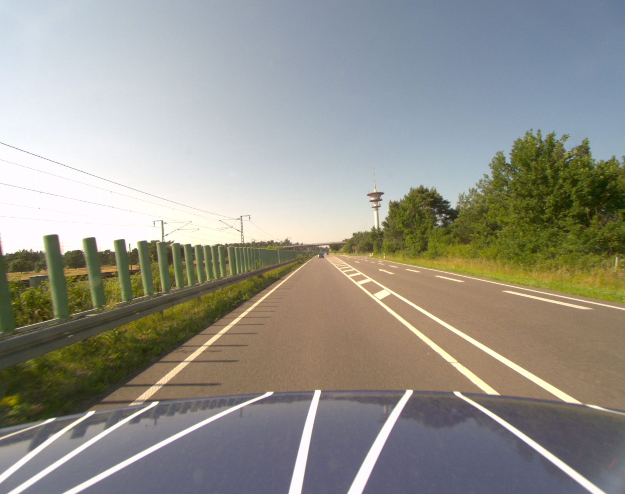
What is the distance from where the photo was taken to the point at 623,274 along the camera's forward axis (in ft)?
32.5

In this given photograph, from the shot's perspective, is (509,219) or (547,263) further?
(509,219)

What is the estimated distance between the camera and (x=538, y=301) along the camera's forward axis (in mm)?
8170

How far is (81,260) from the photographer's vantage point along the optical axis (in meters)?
4.48

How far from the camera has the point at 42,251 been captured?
3817 mm

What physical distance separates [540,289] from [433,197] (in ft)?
182

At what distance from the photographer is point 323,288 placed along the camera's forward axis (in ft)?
41.4

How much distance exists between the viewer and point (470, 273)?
16.9 meters

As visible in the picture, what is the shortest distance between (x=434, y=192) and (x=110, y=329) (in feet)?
209

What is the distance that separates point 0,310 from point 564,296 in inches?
514

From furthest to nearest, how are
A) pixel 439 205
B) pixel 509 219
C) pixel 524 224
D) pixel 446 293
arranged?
1. pixel 439 205
2. pixel 509 219
3. pixel 524 224
4. pixel 446 293

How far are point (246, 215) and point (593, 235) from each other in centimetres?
4107

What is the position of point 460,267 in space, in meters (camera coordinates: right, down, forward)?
(11.66, 1.64, 20.99)

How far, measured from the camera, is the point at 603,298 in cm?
786

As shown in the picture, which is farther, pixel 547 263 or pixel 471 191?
pixel 471 191

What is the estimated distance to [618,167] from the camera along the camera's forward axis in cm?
1161

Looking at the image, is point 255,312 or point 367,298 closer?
point 255,312

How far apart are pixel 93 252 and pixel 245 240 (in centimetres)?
4134

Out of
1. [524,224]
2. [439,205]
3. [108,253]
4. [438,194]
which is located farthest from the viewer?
[438,194]

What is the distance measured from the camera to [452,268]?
22.1 meters

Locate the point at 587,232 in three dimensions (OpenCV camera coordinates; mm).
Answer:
(12633, -662, 12169)

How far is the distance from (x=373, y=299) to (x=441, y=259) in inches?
862

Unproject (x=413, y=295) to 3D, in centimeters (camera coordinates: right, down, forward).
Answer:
(375, 180, 989)
